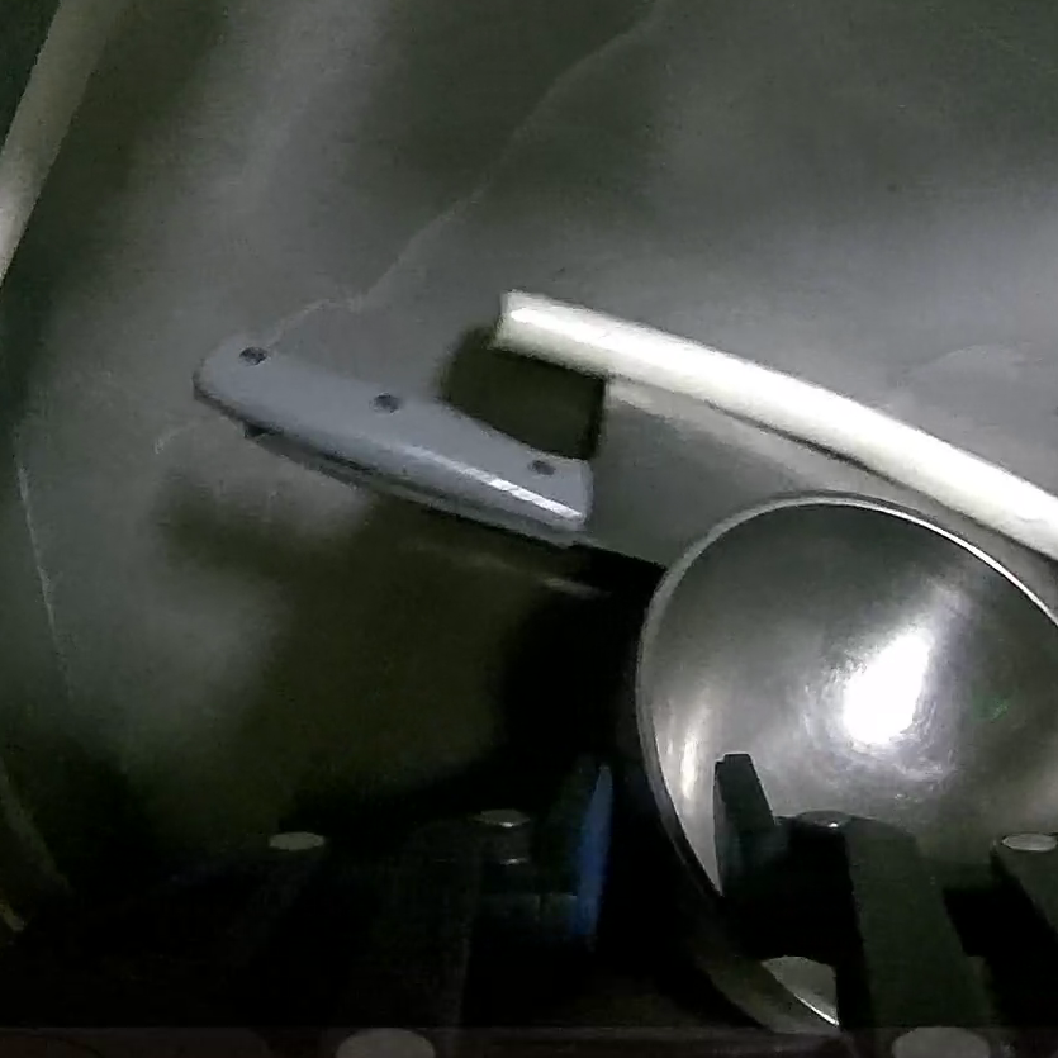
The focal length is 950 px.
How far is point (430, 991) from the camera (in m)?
0.068
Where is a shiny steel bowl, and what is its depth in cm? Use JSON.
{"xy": [890, 682], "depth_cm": 21.1}
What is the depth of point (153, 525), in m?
0.409
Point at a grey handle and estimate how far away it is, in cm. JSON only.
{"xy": [402, 428], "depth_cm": 23.2}
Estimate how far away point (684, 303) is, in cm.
30.3
